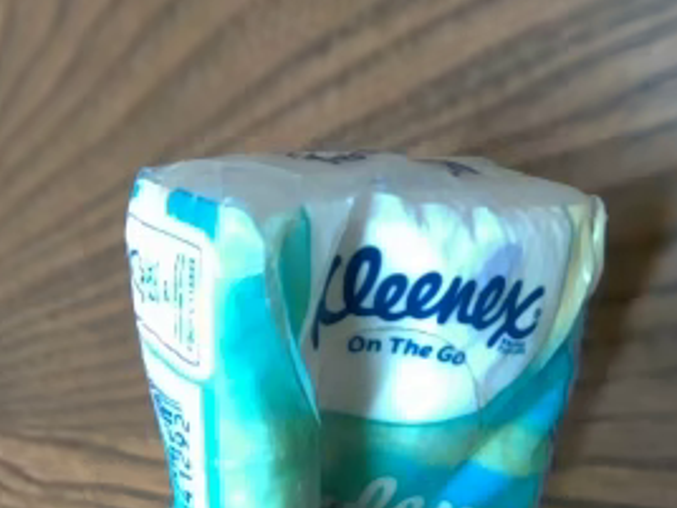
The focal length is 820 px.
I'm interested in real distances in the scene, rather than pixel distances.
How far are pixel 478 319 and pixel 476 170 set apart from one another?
0.076 ft

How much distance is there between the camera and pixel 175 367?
0.248 feet

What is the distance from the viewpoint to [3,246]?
0.752ft

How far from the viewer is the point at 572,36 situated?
0.417ft

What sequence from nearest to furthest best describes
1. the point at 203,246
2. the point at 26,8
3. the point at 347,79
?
the point at 203,246 < the point at 347,79 < the point at 26,8

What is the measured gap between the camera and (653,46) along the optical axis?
12.1 centimetres

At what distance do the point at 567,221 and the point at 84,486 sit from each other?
0.563 feet

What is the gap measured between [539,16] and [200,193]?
0.08m

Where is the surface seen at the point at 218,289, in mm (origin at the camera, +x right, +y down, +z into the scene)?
(-10, 3, 70)

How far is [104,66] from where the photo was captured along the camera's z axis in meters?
0.19

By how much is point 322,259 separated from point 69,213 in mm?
148

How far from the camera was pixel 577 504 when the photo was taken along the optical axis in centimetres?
13.5

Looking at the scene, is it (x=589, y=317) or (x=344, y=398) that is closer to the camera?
(x=344, y=398)

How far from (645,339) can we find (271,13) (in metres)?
0.09

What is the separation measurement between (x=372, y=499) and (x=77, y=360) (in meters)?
0.14

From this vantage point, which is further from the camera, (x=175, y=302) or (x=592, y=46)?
(x=592, y=46)

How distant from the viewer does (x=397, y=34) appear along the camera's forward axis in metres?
0.14

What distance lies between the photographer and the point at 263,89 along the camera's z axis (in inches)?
6.46

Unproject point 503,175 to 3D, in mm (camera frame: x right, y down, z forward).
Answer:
(20, -9, 102)

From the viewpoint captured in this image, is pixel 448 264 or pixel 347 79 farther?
pixel 347 79

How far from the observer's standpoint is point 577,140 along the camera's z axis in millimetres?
129

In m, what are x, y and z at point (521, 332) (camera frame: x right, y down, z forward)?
(0.019, 0.008, 0.090)

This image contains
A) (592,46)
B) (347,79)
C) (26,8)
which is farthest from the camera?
(26,8)
